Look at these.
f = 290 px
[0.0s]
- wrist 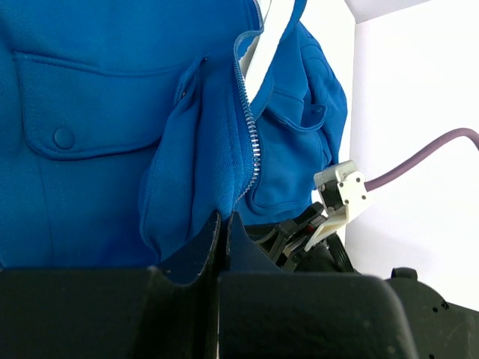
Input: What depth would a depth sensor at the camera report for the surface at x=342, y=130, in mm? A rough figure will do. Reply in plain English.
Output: About 586 millimeters from the camera.
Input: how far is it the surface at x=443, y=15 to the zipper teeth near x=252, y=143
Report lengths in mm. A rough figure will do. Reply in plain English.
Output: Looks like 797 millimeters.
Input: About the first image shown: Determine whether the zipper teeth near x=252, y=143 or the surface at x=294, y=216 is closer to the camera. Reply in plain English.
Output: The zipper teeth near x=252, y=143.
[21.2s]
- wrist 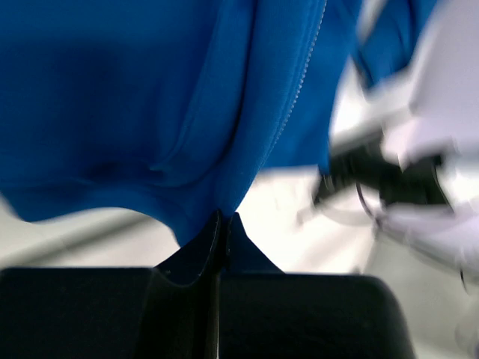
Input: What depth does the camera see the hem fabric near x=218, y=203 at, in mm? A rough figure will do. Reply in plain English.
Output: 138 millimeters, roughly.
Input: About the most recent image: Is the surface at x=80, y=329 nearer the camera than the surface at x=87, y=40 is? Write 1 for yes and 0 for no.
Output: 1
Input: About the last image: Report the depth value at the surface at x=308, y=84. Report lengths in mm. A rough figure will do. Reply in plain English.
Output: Close to 293 millimeters.
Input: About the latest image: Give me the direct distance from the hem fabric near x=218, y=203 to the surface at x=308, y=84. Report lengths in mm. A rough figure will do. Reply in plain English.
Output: 205 millimeters
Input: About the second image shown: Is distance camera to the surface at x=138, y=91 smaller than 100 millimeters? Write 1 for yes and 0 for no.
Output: 0
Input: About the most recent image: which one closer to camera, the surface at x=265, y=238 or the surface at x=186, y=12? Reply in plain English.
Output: The surface at x=186, y=12.
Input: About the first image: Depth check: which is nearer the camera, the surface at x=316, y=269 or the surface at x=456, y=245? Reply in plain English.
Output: The nearer one is the surface at x=316, y=269.
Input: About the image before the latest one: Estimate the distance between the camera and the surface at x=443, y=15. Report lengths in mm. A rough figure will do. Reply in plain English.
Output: Roughly 680 millimeters.
